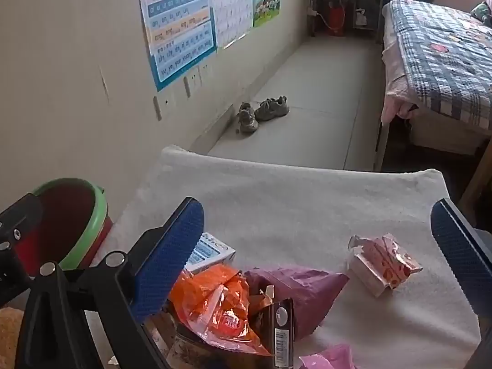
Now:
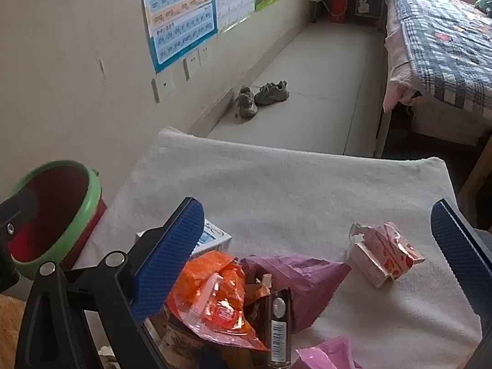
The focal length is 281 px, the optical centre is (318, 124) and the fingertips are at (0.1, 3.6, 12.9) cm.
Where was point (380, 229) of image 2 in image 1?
[378, 241]
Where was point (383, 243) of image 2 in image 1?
[381, 254]
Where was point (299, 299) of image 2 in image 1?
[300, 308]
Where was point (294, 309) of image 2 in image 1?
[296, 317]
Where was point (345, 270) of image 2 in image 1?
[343, 280]
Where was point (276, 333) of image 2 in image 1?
[279, 340]
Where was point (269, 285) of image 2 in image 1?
[272, 296]
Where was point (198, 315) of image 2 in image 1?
[205, 324]
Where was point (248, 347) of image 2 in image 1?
[253, 353]
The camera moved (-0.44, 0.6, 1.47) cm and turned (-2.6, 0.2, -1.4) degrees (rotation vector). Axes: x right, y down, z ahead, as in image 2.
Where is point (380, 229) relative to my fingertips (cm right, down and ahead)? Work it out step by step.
Same point in image 1: (378, 241)
Lens distortion: too large to triangulate
Estimated depth ≈ 32.5 cm
Right of the camera ≈ 7.7 cm
Down from the camera ≈ 13.0 cm
Offset = (right, down, depth) - fingertips = (7.7, 13.0, 32.5) - (0.1, 3.6, 12.9) = (7.6, 9.4, 19.6) cm
If I closed now, would that point be between the fingertips? no
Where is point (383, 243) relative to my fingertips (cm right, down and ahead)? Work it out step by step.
Same point in image 1: (381, 254)
Lens distortion: too large to triangulate
Estimated depth ≈ 31.1 cm
Right of the camera ≈ 7.9 cm
Down from the camera ≈ 14.4 cm
Offset = (right, down, depth) - fingertips = (7.9, 14.4, 31.1) - (0.1, 3.6, 12.9) = (7.8, 10.8, 18.2) cm
If I closed now, would that point be between the fingertips? no
